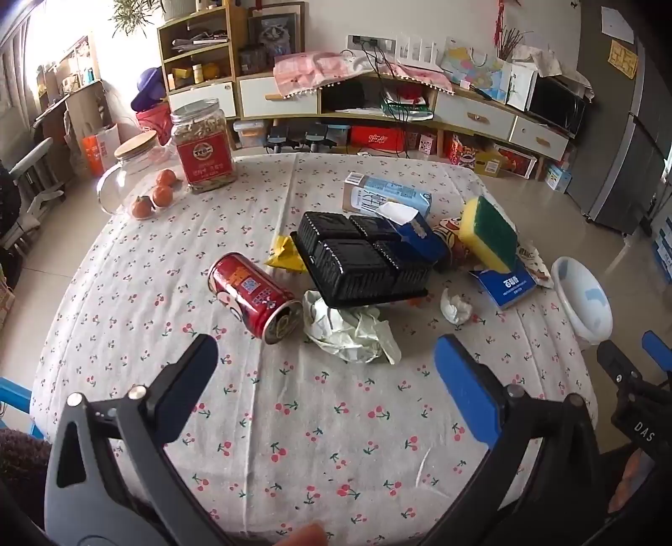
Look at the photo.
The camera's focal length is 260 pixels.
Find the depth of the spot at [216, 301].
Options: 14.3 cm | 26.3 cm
26.3 cm
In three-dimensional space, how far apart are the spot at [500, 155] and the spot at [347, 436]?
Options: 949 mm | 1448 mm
1448 mm
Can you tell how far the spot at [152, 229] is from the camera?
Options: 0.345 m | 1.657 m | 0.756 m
0.345 m
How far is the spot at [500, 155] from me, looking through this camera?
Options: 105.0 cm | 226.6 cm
105.0 cm
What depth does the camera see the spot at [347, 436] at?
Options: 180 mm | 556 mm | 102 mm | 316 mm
180 mm
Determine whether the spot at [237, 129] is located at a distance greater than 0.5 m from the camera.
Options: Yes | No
Yes
